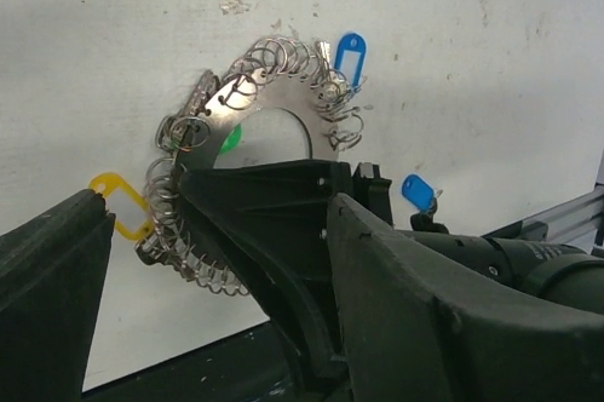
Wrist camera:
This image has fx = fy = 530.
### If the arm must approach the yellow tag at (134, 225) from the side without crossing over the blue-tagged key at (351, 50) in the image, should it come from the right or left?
Left.

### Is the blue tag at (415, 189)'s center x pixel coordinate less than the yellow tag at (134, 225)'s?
No.

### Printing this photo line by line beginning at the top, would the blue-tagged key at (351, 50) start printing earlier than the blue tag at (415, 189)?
Yes.

